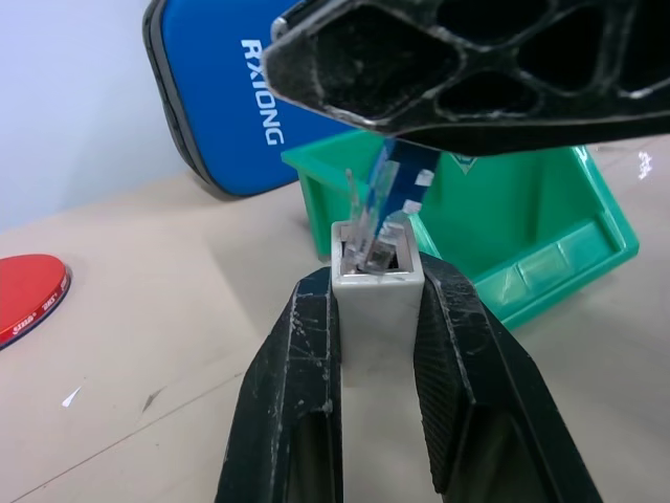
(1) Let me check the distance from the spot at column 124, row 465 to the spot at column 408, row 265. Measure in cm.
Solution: 18 centimeters
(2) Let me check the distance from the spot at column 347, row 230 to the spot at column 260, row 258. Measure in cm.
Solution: 25 centimeters
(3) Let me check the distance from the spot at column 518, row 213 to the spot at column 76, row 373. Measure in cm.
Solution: 28 centimeters
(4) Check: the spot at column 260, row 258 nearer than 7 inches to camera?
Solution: No
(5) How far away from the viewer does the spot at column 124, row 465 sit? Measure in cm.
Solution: Maybe 18 centimeters.
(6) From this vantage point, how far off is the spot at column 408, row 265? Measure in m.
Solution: Roughly 0.08 meters from the viewpoint.
